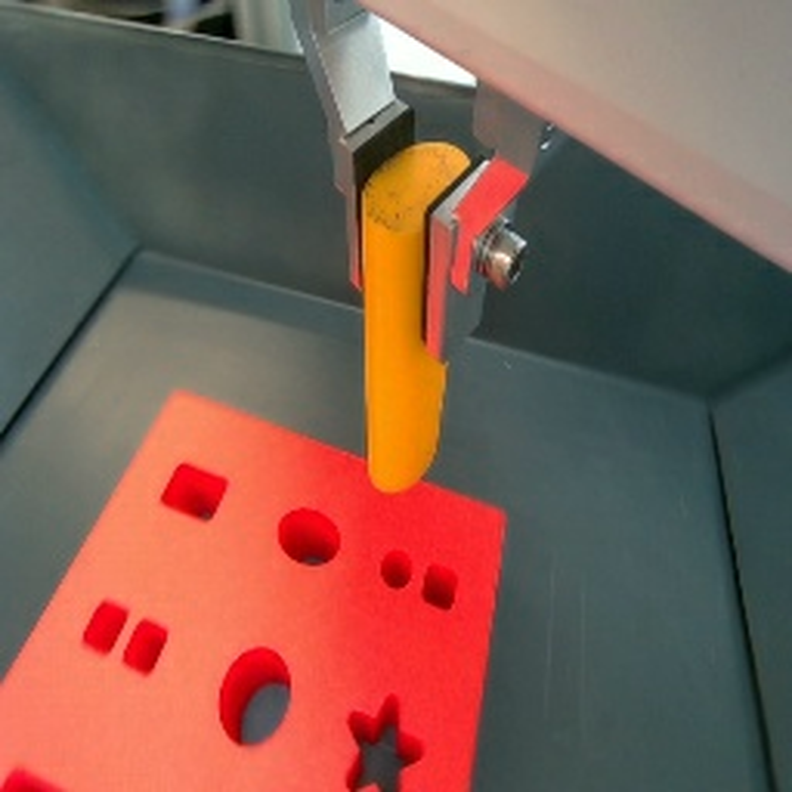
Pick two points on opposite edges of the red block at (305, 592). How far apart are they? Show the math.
Actual size ≈ 23.9 cm
Endpoints: (57, 592), (493, 592)
Apparent size = 493 - 57 = 436 px
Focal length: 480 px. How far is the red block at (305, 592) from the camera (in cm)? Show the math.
Depth = focal length × actual size / apparent size = 480 × 23.9 / 436 = 26.3 cm
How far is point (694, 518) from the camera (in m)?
0.351
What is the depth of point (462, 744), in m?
0.232
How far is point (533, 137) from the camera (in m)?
0.096
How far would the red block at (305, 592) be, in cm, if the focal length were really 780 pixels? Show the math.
Depth = focal length × actual size / apparent size = 780 × 23.9 / 436 = 42.8 cm
